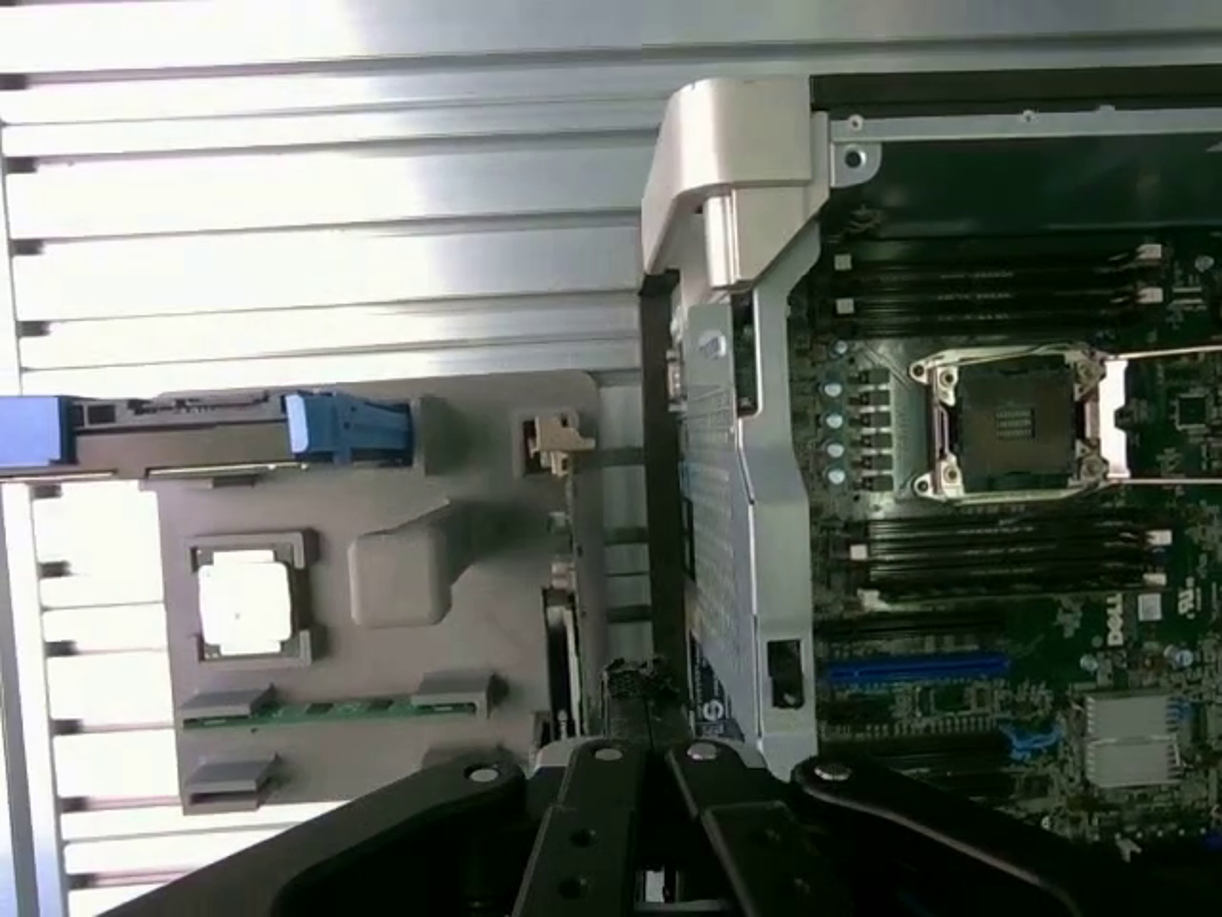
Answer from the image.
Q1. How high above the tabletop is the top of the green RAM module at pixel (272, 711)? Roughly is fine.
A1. 29 millimetres

